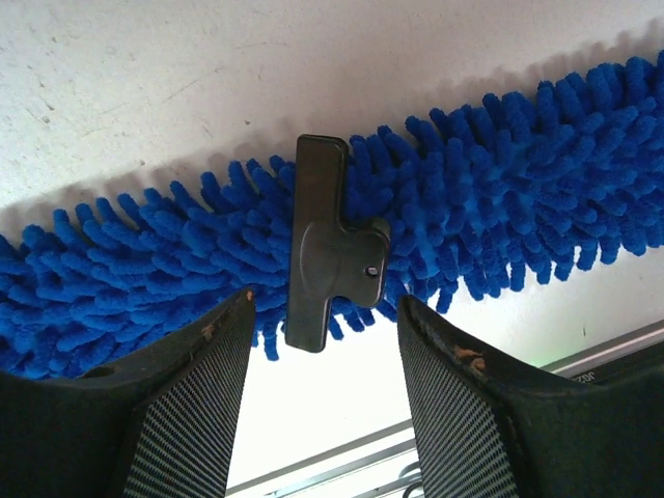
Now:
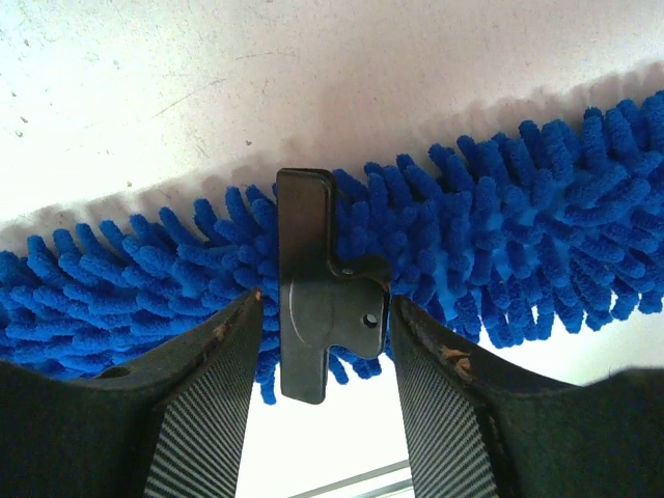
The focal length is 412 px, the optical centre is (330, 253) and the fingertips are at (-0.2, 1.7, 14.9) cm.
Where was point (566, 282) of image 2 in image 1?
[530, 230]
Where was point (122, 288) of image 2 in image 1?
[139, 252]
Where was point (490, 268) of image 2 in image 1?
[463, 220]
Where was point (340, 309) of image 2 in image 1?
[345, 262]
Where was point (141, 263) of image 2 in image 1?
[156, 227]
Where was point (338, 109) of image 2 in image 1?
[324, 91]
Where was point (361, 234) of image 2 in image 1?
[354, 194]
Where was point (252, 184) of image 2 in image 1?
[252, 158]
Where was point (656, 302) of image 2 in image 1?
[611, 248]
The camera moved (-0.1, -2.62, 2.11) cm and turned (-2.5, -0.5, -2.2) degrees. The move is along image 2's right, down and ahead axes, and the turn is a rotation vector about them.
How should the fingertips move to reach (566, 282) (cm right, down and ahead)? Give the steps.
In image 1: (530, 230)
Lens distortion: small
Corrected for the turn = (530, 230) rotated by (2.5, 0.5, 2.2) degrees = (536, 220)
Parallax in y = 220 - 282 = -62 px
Pixels from centre = 220 - 253 = -33 px
Depth = (focal length × move down - pixels from centre × move ahead) / parallax = (412 × (-2.62) - (-33) × 2.11) / (-62) = (-1079.44 - (-69.63)) / (-62) = -1009.81 / (-62) = 16.3 cm
Right of the camera = (x - centre x) × depth / focal length = (566 - 330) × 16.3 / 412 = 9.3 cm
Down from the camera = (y - centre y) × depth / focal length = (282 - 253) × 16.3 / 412 = 1.1 cm
From the fingertips = (right, down, depth) - fingertips = (9.3, 1.1, 16.3) - (-0.2, 1.7, 14.9) = (9.5, -0.6, 1.4) cm
Between the fingers? no
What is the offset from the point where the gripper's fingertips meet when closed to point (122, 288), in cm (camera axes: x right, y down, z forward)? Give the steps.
In image 1: (139, 252)
Lens distortion: small
Corrected for the turn = (139, 252) rotated by (2.5, 0.5, 2.2) degrees = (144, 227)
Parallax in y = 227 - 288 = -61 px
Pixels from centre = 227 - 253 = -26 px
Depth = (focal length × move down - pixels from centre × move ahead) / parallax = (412 × (-2.62) - (-26) × 2.11) / (-61) = (-1079.44 - (-54.86)) / (-61) = -1024.58 / (-61) = 16.8 cm
Right of the camera = (x - centre x) × depth / focal length = (122 - 330) × 16.8 / 412 = -8.5 cm
Down from the camera = (y - centre y) × depth / focal length = (288 - 253) × 16.8 / 412 = 1.4 cm
From the fingertips = (right, down, depth) - fingertips = (-8.5, 1.4, 16.8) - (-0.2, 1.7, 14.9) = (-8.3, -0.3, 1.9) cm
Between the fingers? no
